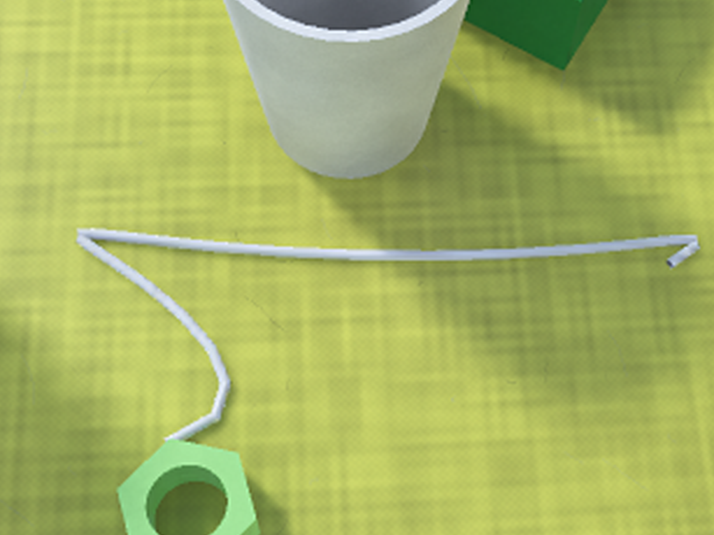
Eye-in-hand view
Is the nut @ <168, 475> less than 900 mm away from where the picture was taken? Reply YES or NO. YES
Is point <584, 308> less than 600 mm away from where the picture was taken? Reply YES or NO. YES
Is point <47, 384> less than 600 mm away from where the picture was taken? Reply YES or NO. YES
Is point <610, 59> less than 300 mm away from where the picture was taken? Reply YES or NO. NO
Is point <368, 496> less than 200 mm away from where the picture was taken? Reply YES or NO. NO
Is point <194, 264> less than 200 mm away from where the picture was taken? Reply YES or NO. NO
